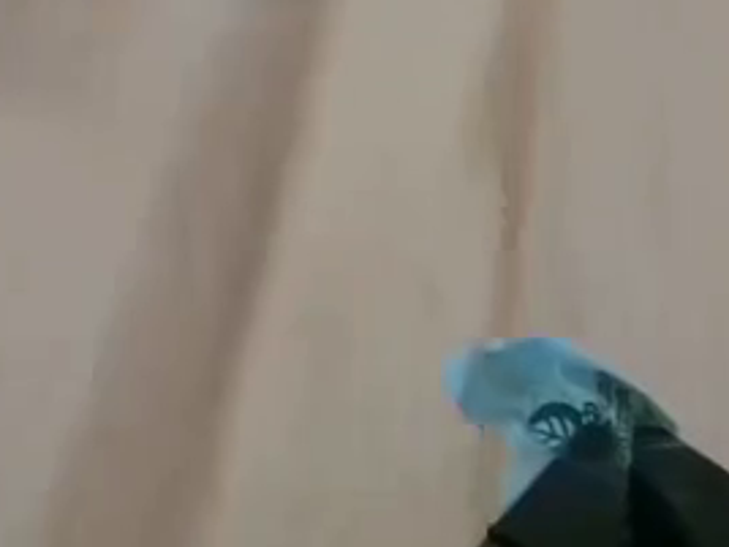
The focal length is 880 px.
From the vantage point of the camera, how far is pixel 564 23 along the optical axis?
0.662ft

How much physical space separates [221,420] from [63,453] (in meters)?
0.029

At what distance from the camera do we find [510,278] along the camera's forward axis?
17.3cm

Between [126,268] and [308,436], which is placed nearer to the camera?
[308,436]

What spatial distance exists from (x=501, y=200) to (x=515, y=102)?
0.084 ft

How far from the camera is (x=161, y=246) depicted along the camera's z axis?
0.626 ft

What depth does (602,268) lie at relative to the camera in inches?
6.70

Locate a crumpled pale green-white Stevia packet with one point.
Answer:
(534, 395)

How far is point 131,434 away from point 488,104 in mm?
98

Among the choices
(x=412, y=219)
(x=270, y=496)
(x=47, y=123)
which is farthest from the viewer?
(x=47, y=123)

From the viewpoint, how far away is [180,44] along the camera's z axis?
0.712 ft

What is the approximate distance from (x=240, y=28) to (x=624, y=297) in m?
0.111

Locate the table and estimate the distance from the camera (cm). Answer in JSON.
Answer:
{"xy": [63, 303], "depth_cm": 18.8}

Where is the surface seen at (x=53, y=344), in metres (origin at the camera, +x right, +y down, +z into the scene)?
(-0.059, 0.014, 0.184)

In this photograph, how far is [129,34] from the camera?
0.727ft

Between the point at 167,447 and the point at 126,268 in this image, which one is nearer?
the point at 167,447

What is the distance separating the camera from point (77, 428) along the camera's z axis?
17.5cm

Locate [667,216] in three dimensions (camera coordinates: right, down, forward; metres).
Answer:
(0.062, -0.012, 0.173)

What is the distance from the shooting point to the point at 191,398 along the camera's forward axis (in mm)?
173
